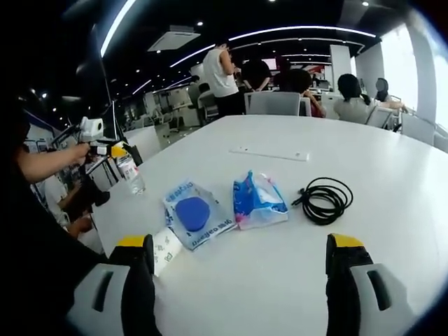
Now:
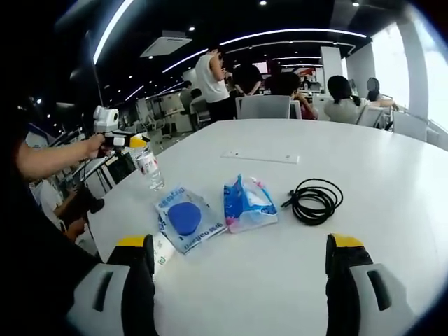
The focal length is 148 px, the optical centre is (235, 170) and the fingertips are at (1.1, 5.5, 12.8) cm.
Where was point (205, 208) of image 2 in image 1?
[214, 204]
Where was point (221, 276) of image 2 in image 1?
[229, 274]
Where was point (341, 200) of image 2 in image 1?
[351, 200]
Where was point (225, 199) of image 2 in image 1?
[234, 195]
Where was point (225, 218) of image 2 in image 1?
[234, 214]
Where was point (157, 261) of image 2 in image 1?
[164, 258]
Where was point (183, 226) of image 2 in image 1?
[191, 222]
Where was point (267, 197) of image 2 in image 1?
[278, 195]
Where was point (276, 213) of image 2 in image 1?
[286, 211]
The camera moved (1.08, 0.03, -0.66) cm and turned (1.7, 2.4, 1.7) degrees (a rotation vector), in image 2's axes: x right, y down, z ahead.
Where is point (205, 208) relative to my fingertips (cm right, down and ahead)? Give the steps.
Same point in image 1: (214, 204)
Lens distortion: small
Corrected for the turn = (214, 204) rotated by (-1.7, -2.4, -1.7) degrees = (209, 210)
Parallax in x = 209 - 205 = 4 px, too small to triangulate
Depth ~ 35.0 cm
Right of the camera ~ -7.3 cm
Down from the camera ~ 9.4 cm
Offset = (right, down, depth) - fingertips = (-7.3, 9.4, 35.0) - (1.1, 5.5, 12.8) = (-8.4, 3.9, 22.2) cm
Would the fingertips close on that exact spot? no
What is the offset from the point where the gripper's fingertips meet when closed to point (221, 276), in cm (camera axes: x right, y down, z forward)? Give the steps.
Same point in image 1: (229, 274)
Lens distortion: too large to triangulate
Depth ~ 20.9 cm
Right of the camera ~ -2.4 cm
Down from the camera ~ 18.4 cm
Offset = (right, down, depth) - fingertips = (-2.4, 18.4, 20.9) - (1.1, 5.5, 12.8) = (-3.5, 12.9, 8.1) cm
Would the fingertips close on that exact spot? no
